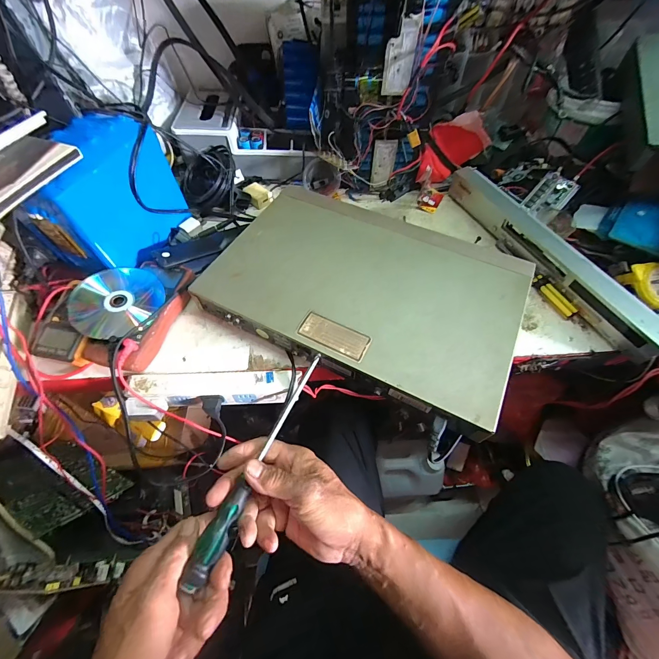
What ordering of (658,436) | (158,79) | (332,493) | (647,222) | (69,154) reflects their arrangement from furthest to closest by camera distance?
1. (158,79)
2. (658,436)
3. (647,222)
4. (69,154)
5. (332,493)

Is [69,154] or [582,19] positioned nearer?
[69,154]

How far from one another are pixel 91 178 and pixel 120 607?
44.6cm

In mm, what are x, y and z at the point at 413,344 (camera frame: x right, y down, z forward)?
(103, 18, 384)

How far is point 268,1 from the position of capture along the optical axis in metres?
0.539

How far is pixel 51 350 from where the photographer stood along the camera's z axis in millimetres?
394

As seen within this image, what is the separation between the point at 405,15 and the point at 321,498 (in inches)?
22.42

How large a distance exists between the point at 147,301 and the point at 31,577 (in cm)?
37.8

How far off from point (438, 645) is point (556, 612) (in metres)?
0.247

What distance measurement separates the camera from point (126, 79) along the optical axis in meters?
0.539

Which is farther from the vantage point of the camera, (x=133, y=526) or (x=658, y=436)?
(x=133, y=526)

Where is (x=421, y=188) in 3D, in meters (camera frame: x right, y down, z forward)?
(0.176, -0.271, 0.600)

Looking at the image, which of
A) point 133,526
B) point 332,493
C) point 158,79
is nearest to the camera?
point 332,493

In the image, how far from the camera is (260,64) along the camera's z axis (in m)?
0.583

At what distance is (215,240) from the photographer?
507mm

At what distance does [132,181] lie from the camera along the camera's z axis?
433 mm

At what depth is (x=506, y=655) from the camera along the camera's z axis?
27.2 cm

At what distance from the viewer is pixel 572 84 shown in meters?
0.546

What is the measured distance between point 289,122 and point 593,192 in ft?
1.799

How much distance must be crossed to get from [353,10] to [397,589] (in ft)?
2.259

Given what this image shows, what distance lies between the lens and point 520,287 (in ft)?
1.368

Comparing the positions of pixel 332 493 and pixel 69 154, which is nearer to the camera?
pixel 332 493

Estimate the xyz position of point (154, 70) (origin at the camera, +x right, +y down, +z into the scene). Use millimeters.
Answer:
(-299, -442, 531)
